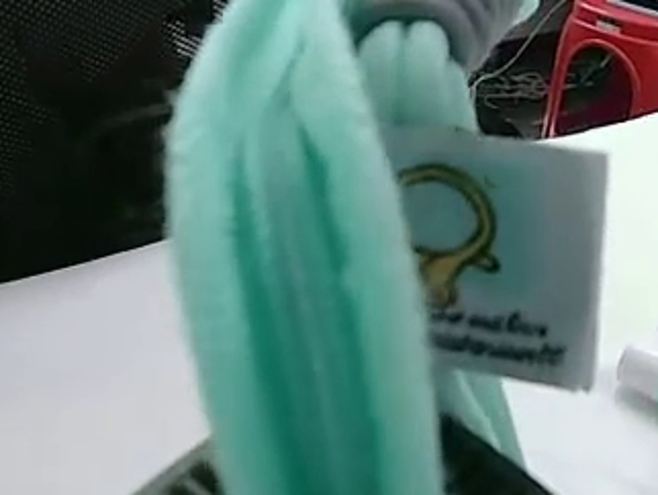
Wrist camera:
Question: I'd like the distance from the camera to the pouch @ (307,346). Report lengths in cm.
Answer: 12.3

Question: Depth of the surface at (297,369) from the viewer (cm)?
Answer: 12.3

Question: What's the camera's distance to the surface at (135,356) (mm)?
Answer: 384

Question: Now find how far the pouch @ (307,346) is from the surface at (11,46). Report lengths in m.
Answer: 0.485

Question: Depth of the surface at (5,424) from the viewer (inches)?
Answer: 14.1

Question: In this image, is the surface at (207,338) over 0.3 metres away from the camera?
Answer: no

